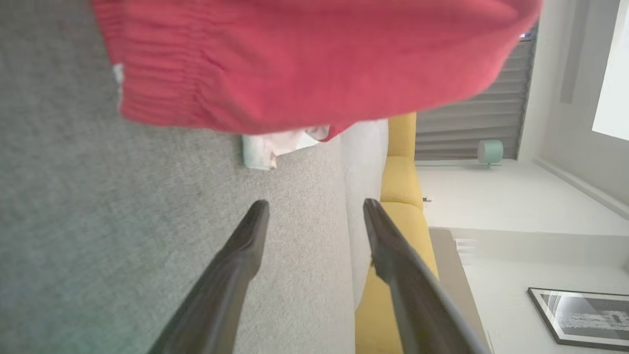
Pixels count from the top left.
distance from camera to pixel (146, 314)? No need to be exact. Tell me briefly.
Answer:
The image puts pixel (146, 314) at a depth of 4 inches.
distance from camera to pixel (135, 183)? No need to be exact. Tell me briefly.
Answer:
The image puts pixel (135, 183) at a depth of 3 inches.
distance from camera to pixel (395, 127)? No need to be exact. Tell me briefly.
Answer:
The image puts pixel (395, 127) at a depth of 105 inches.
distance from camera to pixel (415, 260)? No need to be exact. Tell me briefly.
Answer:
The image puts pixel (415, 260) at a depth of 3 inches.
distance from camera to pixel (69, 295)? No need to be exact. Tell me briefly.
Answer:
The image puts pixel (69, 295) at a depth of 3 inches.
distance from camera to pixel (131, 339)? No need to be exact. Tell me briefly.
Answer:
The image puts pixel (131, 339) at a depth of 3 inches.
